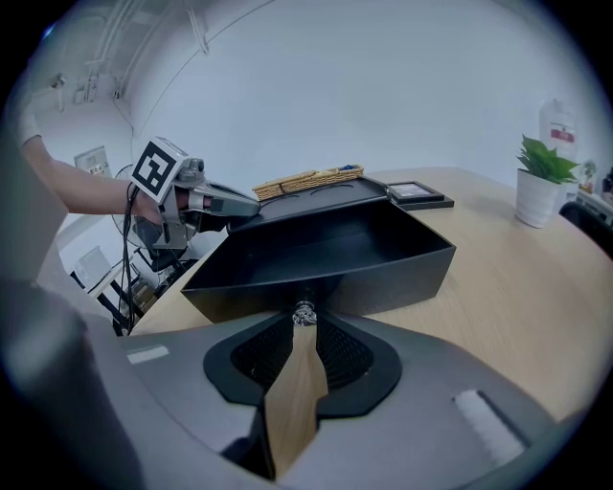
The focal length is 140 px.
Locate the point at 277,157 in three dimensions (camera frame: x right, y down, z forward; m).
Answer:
(-0.194, -0.536, 0.837)

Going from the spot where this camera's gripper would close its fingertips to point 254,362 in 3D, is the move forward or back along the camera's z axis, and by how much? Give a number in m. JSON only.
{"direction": "back", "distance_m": 0.046}

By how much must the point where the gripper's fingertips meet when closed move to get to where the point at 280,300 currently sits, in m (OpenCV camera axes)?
(-0.017, -0.001, 0.013)

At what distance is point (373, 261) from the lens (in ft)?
0.532

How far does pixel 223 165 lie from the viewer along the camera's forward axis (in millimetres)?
953

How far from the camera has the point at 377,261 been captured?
0.522 ft

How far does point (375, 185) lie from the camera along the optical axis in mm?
199

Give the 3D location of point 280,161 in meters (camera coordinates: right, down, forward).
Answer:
(-0.176, -0.512, 0.846)

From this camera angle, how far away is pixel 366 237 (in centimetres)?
20.4

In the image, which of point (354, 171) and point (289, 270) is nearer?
point (289, 270)

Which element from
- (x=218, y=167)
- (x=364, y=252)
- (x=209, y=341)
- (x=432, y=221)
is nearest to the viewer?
(x=209, y=341)

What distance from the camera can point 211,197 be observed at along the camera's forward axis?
0.560 feet

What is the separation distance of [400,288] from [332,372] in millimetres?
87

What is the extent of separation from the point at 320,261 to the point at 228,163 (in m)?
1.150

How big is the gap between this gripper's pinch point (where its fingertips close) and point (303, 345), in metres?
0.038

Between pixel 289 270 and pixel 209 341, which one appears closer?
pixel 209 341

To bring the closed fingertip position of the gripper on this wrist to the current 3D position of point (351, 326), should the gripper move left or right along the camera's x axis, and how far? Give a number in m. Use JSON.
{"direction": "right", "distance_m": 0.032}

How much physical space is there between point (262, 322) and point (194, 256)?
2533 mm

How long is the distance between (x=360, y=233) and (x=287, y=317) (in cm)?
16.5

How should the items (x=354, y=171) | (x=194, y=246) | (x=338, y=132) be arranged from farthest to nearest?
(x=194, y=246), (x=338, y=132), (x=354, y=171)

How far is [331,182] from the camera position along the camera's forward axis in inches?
13.21

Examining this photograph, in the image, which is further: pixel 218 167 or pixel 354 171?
pixel 218 167

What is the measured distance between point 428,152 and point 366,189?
2.591 ft

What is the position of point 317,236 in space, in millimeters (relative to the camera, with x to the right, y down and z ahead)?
(15, -7, 219)

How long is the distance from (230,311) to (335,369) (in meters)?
0.113

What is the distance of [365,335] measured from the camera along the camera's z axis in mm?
63

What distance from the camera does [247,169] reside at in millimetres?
933
